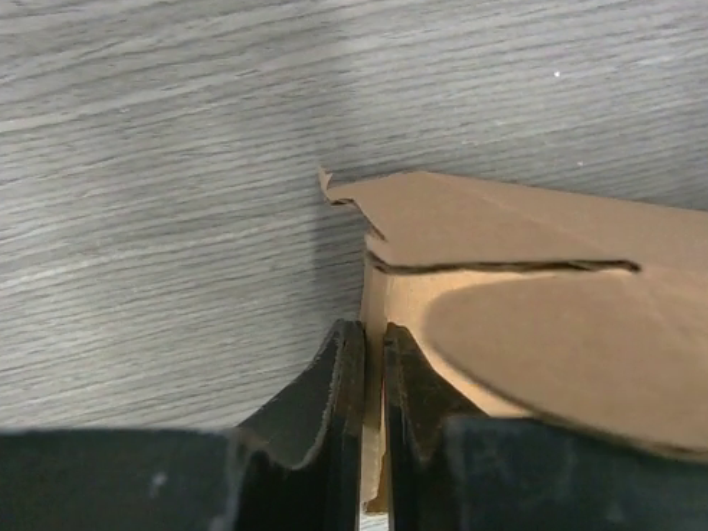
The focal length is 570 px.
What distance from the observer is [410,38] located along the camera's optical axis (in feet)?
0.469

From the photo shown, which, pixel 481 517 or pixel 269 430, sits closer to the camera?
pixel 481 517

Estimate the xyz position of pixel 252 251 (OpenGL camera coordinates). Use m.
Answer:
(-0.027, 0.004, -0.151)

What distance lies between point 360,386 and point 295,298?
0.056 metres

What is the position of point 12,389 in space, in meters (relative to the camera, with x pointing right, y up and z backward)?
(-0.090, -0.032, -0.152)

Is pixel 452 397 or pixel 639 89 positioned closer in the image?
pixel 452 397

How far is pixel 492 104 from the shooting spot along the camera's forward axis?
0.150 m

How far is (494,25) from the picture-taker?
14.5 cm

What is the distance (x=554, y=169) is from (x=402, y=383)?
0.090 metres

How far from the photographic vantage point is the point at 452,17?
143 mm

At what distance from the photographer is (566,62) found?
15.0 centimetres

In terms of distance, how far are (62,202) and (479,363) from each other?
0.383 feet

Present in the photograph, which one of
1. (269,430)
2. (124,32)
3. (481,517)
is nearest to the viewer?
(481,517)

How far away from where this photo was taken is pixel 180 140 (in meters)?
0.142

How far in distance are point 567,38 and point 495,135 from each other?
0.105 ft

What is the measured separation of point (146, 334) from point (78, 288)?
0.067 ft

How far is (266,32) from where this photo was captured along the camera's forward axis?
0.138 m

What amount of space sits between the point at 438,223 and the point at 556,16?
2.50 inches

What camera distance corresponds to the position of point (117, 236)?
0.146m

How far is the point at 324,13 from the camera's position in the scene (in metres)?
0.139

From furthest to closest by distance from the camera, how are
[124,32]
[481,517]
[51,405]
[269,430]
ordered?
[51,405] > [124,32] > [269,430] > [481,517]

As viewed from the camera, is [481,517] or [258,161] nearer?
[481,517]

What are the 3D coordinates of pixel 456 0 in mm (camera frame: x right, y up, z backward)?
(26, 67, -142)
